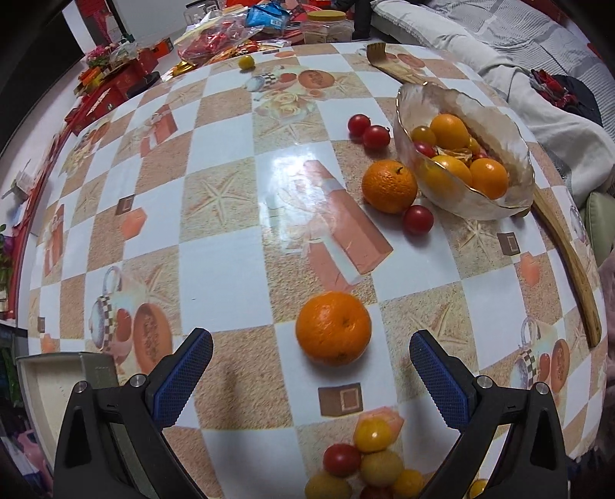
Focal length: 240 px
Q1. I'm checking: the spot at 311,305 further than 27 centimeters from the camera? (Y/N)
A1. N

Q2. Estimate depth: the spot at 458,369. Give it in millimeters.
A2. Roughly 70 millimeters.

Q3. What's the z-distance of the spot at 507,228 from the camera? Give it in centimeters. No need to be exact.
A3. 15 centimeters or so.

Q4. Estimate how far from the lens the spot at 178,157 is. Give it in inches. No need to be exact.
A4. Estimated at 7 inches.

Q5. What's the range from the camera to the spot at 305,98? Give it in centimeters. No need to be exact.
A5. Close to 20 centimeters.

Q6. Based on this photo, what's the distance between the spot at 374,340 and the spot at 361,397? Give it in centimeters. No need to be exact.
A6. Roughly 4 centimeters.

